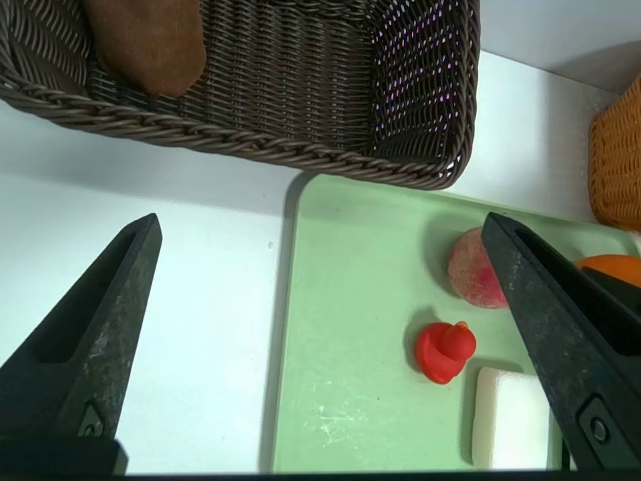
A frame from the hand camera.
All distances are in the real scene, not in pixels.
Query: Say how far the spot at (118, 141) is from the spot at (297, 51). Use a full sentence.
Result: The distance from the spot at (118, 141) to the spot at (297, 51) is 6.6 in.
Query: Estimate the camera's range to the spot at (422, 117). Use a full sentence.
Result: The spot at (422, 117) lies at roughly 13.3 in from the camera.
Query: Please tell me the depth of the spot at (405, 107) as seen from the camera. Use a full sentence.
Result: The distance between the lens and the spot at (405, 107) is 13.9 in.
Query: What is the depth value of the spot at (266, 124)? Use a full sentence.
Result: Judging by eye, the spot at (266, 124) is 13.7 in from the camera.
Query: The spot at (272, 80) is how far from the spot at (266, 124)? Use a full sentence.
Result: The distance from the spot at (266, 124) to the spot at (272, 80) is 1.6 in.
